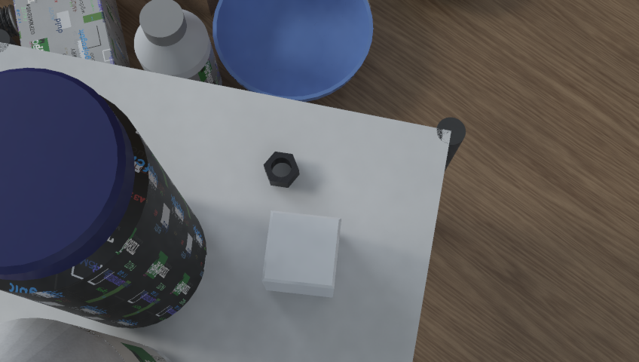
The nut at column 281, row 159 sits 368 mm from the camera.
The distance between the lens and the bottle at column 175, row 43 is 492 mm.
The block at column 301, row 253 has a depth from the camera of 326 mm.
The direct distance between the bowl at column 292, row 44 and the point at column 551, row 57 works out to 218 mm.
